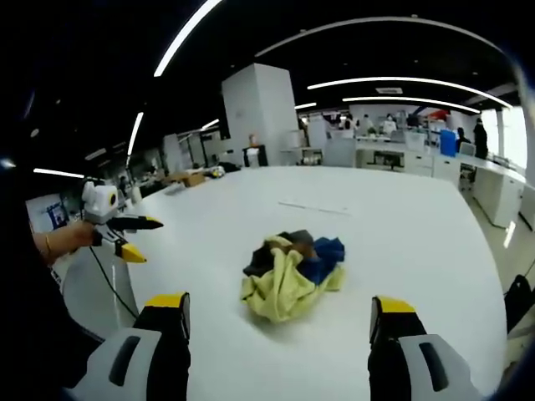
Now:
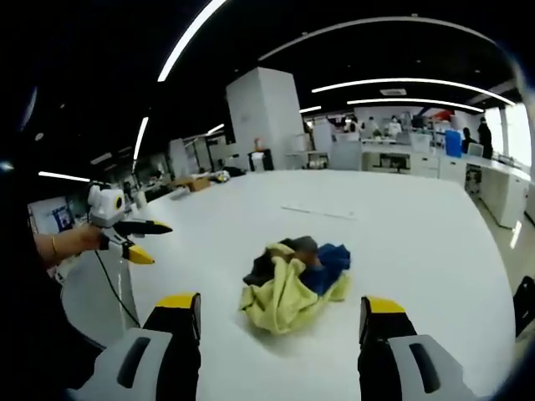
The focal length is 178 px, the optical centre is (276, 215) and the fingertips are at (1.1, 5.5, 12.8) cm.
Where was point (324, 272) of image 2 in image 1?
[320, 263]
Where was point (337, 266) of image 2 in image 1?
[332, 258]
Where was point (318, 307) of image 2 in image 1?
[314, 296]
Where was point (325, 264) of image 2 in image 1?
[321, 256]
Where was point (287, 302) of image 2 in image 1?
[287, 290]
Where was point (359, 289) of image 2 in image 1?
[354, 280]
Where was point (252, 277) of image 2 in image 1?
[252, 268]
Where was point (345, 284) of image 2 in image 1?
[340, 275]
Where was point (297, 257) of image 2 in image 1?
[295, 249]
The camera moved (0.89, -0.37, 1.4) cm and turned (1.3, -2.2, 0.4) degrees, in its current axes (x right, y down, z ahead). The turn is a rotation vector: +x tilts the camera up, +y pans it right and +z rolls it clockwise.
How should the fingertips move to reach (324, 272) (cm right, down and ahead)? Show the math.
Match in image 1: (320, 263)
Lens distortion: small
Corrected for the turn = (320, 263) rotated by (-1.3, 2.2, -0.4) degrees = (328, 268)
Parallax in x = 328 - 324 = 4 px, too small to triangulate
Depth by eye ≈ 25.8 cm
Right of the camera ≈ 7.4 cm
Down from the camera ≈ 8.9 cm
From the fingertips = (right, down, depth) - fingertips = (7.4, 8.9, 25.8) - (1.1, 5.5, 12.8) = (6.3, 3.4, 13.0) cm
Between the fingers? no
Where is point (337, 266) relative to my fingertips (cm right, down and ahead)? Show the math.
Match in image 1: (332, 258)
Lens distortion: small
Corrected for the turn = (332, 258) rotated by (-1.3, 2.2, -0.4) degrees = (340, 262)
Parallax in y = 262 - 266 = -4 px, too small to triangulate
Depth by eye ≈ 26.7 cm
Right of the camera ≈ 9.8 cm
Down from the camera ≈ 8.3 cm
From the fingertips = (right, down, depth) - fingertips = (9.8, 8.3, 26.7) - (1.1, 5.5, 12.8) = (8.7, 2.8, 13.9) cm
Between the fingers? no
